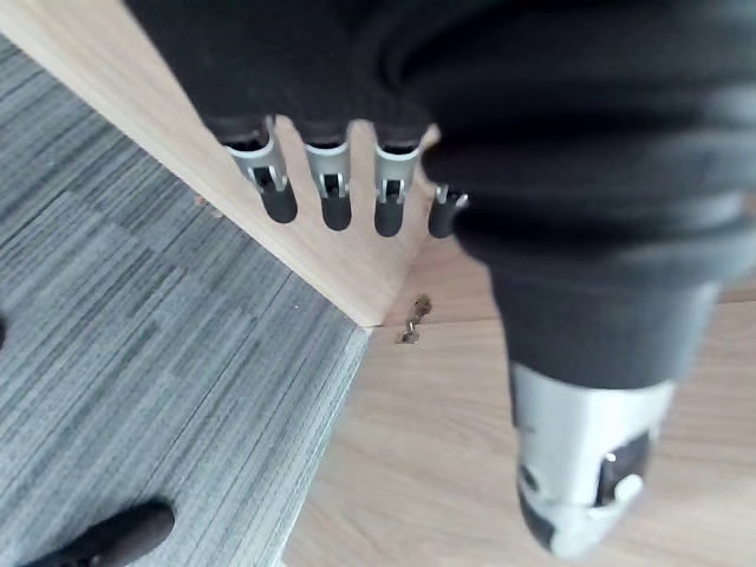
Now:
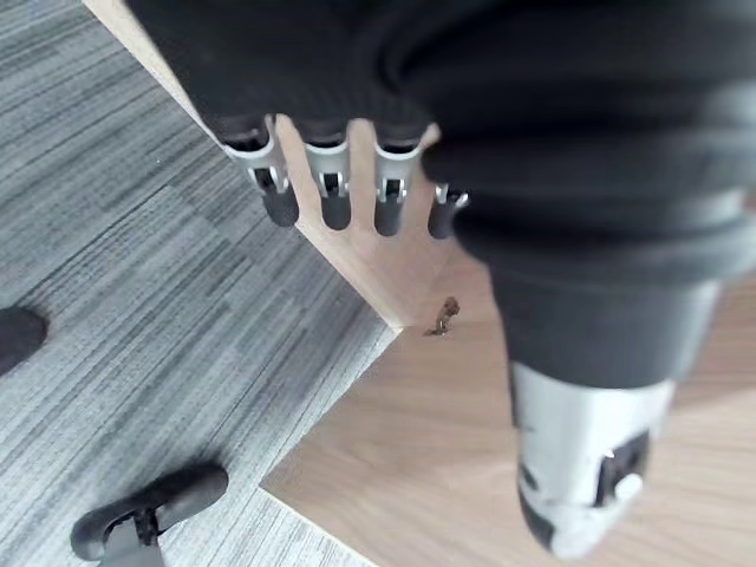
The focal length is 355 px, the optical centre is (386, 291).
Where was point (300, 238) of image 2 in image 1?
[244, 237]
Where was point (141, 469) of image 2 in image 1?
[68, 518]
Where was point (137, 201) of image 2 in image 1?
[29, 214]
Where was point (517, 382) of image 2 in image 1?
on the gripper
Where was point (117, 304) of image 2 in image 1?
[16, 339]
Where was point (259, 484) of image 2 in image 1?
[216, 518]
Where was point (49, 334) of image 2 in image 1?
out of view
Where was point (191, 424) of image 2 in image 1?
[125, 463]
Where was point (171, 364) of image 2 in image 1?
[92, 400]
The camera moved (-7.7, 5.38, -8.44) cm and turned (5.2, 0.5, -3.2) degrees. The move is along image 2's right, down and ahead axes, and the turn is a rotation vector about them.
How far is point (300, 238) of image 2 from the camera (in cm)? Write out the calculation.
In image 1: (244, 237)
Lens distortion: small
Without the rotation = (244, 237) rotated by (-5.2, -0.5, 3.2) degrees = (244, 262)
Shift in x = 244 - 300 = -56 px
Pixels from centre = 244 - 386 = -142 px
Depth = (focal length * move right - pixels from centre * move ahead) / shift = (355 * (-7.7) - (-142) * (-8.44)) / (-56) = (-2733.5 - 1198.48) / (-56) = -3931.98 / (-56) = 70.2 cm
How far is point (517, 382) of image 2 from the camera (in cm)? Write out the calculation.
In image 1: it moves with the camera, so can't triangulate
Depth by eye ~ 7.3 cm
